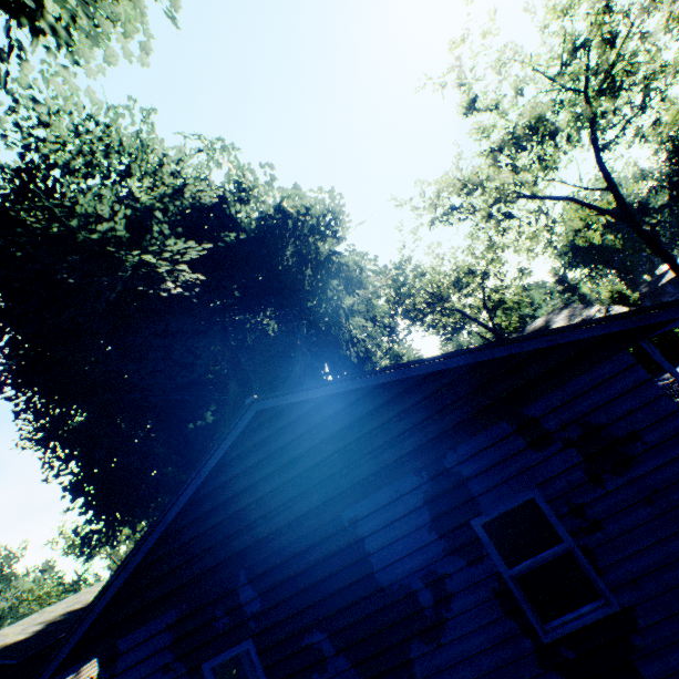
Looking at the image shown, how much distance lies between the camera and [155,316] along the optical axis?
17.8 meters

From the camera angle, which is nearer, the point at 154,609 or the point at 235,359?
the point at 154,609

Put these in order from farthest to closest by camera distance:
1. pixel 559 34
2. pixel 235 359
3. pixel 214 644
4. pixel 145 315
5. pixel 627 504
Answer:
pixel 559 34 > pixel 235 359 > pixel 145 315 > pixel 214 644 > pixel 627 504

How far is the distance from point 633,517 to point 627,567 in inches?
23.9

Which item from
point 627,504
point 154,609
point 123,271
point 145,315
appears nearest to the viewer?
point 627,504

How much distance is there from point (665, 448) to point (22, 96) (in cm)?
2355

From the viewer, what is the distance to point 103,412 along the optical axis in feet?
66.3

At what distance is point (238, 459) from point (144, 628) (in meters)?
3.38

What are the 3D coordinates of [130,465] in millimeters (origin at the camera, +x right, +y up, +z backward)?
(-12162, -7306, -20509)

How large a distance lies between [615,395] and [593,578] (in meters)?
2.38

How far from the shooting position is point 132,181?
14.4m

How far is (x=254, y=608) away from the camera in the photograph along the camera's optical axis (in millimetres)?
5806

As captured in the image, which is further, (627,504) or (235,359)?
(235,359)

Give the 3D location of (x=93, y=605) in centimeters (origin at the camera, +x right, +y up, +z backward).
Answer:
(-416, -448, -600)

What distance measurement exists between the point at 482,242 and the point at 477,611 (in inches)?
1321

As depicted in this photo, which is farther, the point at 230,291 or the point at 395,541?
the point at 230,291

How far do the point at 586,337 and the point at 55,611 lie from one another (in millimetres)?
38025

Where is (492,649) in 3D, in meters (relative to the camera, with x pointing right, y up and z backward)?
(2.02, -4.11, -4.79)

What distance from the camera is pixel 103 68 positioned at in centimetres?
868

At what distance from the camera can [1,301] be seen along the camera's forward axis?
1549 centimetres

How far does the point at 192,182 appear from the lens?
14851 millimetres

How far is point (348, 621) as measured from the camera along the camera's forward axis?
17.6ft

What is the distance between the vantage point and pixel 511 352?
194 inches
